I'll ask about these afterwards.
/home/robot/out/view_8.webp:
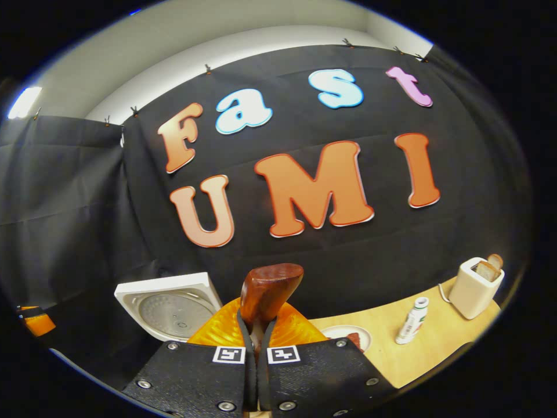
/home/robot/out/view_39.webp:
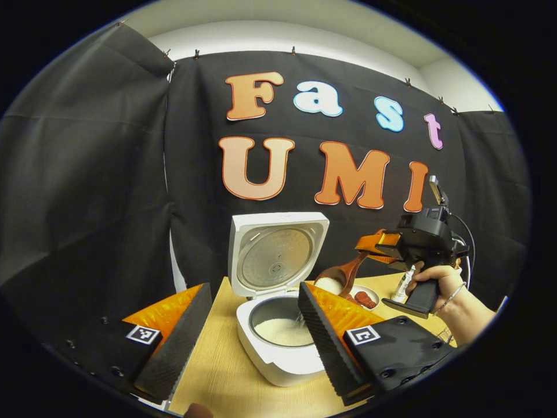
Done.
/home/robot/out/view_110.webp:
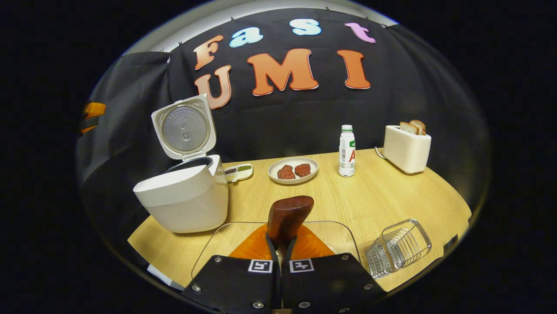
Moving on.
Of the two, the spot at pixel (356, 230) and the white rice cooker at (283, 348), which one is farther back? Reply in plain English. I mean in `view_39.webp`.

Of the spot at pixel (356, 230) and the white rice cooker at (283, 348), the one farther from the camera is the spot at pixel (356, 230).

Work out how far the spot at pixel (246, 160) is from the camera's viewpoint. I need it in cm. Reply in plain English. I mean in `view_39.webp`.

The depth at the spot at pixel (246, 160) is 77.8cm.

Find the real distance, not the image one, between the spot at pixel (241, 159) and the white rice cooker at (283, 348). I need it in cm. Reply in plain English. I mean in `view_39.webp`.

As the crow flies, the spot at pixel (241, 159) to the white rice cooker at (283, 348) is 77.6cm.

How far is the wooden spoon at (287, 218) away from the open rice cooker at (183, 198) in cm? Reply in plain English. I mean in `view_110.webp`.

The distance from the wooden spoon at (287, 218) to the open rice cooker at (183, 198) is 24.8cm.

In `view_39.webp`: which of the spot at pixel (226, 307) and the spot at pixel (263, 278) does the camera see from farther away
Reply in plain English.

Between the spot at pixel (226, 307) and the spot at pixel (263, 278), the more distant from the lens is the spot at pixel (226, 307).

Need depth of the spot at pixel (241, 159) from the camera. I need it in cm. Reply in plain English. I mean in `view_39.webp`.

The depth at the spot at pixel (241, 159) is 77.8cm.

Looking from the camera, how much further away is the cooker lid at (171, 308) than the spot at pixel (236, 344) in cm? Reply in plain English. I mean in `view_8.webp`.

How much farther the cooker lid at (171, 308) is than the spot at pixel (236, 344) from the camera: 21.2cm.

